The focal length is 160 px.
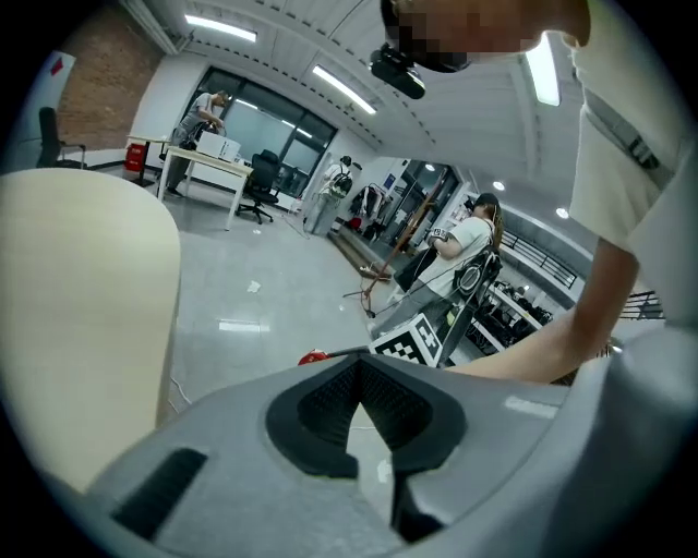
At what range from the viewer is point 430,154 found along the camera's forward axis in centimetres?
266.1

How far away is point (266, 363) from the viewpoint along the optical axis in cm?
78.6

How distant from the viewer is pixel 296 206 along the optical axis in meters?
3.85

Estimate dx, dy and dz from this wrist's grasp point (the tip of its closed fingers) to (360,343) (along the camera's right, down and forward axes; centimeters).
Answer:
(4.7, 52.9, 129.3)

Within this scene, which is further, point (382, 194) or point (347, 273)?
point (382, 194)

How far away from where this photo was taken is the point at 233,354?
707 millimetres

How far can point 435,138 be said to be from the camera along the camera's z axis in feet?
7.08

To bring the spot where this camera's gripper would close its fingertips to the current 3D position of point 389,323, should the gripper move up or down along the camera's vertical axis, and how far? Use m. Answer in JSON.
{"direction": "down", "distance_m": 0.315}

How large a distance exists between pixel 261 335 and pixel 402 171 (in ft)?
16.69

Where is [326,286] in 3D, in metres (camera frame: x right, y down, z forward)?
(-0.327, 0.092, 1.931)

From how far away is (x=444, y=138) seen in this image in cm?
202.0

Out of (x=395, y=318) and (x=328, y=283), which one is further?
(x=328, y=283)

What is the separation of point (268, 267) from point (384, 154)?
414.3 cm

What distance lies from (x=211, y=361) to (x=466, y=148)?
3.70 meters

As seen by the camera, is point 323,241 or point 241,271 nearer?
point 241,271

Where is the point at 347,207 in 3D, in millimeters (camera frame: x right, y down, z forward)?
(-178, -1835, 4069)

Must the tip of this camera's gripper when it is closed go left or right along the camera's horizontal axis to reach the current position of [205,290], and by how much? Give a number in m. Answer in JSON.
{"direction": "left", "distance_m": 1.000}

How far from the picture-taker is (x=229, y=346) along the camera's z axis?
728 millimetres

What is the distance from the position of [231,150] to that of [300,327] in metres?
1.95

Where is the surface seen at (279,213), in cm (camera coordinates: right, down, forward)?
(-173.4, -152.4, 350.5)

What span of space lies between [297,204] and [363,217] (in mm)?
1775

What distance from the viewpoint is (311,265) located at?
7.074 feet

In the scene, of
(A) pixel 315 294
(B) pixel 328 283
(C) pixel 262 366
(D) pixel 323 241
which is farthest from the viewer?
(D) pixel 323 241

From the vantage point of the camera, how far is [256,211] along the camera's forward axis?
2.36m

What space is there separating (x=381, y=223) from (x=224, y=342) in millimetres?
4436

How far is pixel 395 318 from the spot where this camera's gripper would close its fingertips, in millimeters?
1235

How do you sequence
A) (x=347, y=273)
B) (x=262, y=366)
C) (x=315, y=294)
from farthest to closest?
(x=347, y=273) > (x=315, y=294) > (x=262, y=366)
